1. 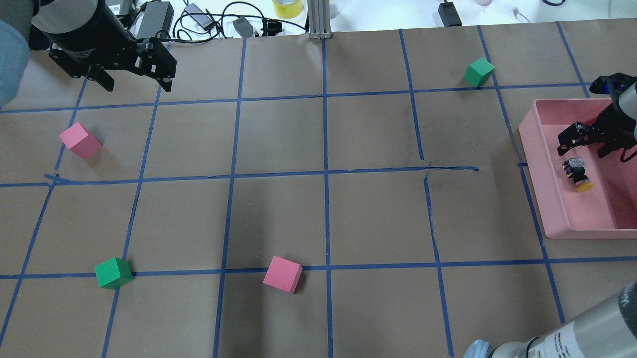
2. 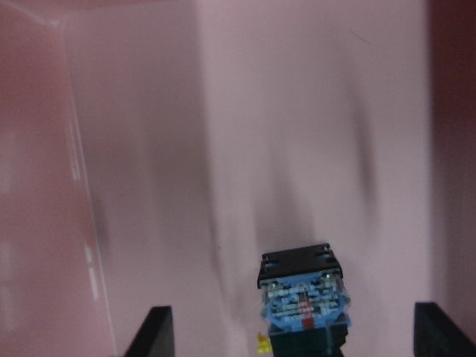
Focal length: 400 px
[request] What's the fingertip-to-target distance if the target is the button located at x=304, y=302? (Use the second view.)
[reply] roughly 0.3 inches
